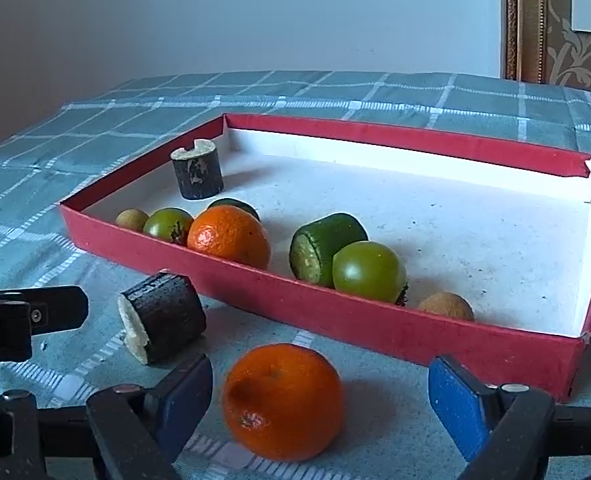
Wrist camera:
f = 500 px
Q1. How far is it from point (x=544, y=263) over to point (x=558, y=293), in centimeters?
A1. 2.8 cm

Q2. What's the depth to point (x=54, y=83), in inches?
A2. 40.2 in

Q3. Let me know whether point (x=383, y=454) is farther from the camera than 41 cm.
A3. No

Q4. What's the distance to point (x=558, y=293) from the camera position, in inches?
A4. 9.1 in

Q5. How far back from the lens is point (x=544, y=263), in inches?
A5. 10.1 in

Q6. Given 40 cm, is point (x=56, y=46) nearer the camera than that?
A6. No

